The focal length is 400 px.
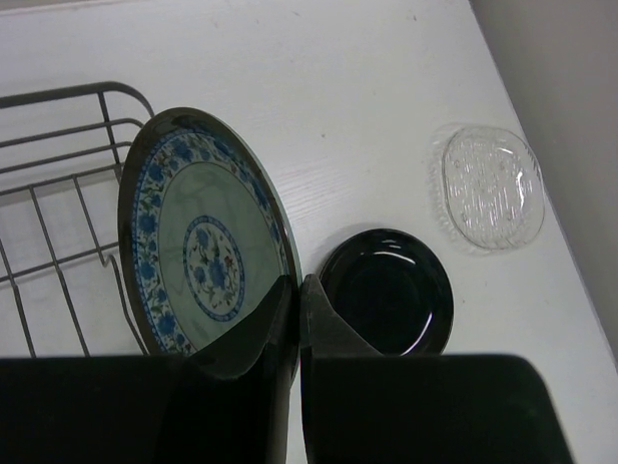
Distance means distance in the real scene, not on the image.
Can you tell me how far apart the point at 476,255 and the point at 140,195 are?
1.198 feet

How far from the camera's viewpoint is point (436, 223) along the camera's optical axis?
1.418 ft

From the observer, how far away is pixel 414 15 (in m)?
0.468

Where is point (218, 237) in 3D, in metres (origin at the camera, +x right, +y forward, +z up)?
(-0.041, 0.182, -0.002)

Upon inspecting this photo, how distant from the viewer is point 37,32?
1.108ft

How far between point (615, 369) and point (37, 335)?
2.056 feet

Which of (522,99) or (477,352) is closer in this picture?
(477,352)

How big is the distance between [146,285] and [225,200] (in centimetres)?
8.5

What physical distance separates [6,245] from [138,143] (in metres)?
0.195

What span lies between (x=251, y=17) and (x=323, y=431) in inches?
17.44

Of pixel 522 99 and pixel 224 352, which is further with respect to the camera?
pixel 522 99

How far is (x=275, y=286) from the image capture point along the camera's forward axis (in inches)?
5.03

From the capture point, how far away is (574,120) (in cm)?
48.5

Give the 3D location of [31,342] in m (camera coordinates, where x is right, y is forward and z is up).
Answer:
(-0.212, 0.301, -0.084)

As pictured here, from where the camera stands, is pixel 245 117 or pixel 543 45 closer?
pixel 245 117

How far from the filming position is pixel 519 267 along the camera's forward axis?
0.459m

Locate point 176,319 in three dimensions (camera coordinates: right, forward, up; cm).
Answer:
(-7.1, 21.3, -4.7)

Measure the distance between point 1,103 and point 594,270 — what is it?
639 millimetres

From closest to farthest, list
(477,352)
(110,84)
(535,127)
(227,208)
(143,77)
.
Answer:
1. (227,208)
2. (110,84)
3. (143,77)
4. (477,352)
5. (535,127)

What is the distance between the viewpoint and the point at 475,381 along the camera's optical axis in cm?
3.2

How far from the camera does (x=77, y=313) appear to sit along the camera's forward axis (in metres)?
0.314

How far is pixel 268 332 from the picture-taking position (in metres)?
0.090

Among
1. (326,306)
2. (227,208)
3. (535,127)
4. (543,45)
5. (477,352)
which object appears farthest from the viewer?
(535,127)
